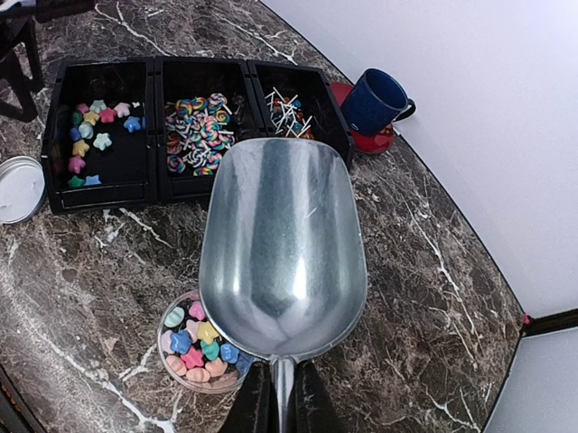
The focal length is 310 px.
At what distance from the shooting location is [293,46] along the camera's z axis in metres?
0.56

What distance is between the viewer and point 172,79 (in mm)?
358

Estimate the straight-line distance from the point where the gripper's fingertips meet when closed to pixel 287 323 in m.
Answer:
0.02

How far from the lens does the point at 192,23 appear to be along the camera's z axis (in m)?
0.49

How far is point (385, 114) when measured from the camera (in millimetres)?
442

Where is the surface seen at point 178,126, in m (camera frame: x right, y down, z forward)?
(-0.129, -0.114, 0.364)

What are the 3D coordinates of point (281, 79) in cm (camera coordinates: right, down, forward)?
(0.1, -20.0, 42.1)

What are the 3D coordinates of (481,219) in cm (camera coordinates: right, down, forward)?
(41.0, 0.5, 54.0)

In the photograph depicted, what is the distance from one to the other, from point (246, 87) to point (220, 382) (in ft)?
1.12

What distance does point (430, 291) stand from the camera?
1.441 ft

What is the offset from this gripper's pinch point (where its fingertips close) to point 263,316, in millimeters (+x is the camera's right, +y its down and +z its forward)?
(-6, -17, 10)

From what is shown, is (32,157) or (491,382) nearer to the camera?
(32,157)

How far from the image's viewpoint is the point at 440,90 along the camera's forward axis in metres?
0.47

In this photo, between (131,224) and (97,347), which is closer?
(97,347)

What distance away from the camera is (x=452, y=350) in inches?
16.25

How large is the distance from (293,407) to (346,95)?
0.54 meters

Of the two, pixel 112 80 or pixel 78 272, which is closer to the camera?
pixel 78 272

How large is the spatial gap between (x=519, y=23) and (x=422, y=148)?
0.31 metres

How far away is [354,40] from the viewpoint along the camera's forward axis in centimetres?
53.3

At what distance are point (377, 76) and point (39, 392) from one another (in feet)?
2.08

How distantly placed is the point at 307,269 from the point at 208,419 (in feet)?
0.85

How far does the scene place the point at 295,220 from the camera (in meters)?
0.12

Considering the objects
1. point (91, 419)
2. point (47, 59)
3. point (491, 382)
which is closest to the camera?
point (91, 419)

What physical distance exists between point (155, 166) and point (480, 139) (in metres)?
0.52

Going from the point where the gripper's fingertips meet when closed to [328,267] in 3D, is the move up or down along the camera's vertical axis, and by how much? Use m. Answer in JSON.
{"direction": "up", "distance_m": 0.033}

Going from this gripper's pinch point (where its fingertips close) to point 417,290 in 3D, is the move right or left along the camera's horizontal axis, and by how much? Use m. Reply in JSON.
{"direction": "right", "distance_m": 0.208}

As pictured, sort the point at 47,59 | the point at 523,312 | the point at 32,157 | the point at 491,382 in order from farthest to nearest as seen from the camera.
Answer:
the point at 523,312 → the point at 491,382 → the point at 47,59 → the point at 32,157
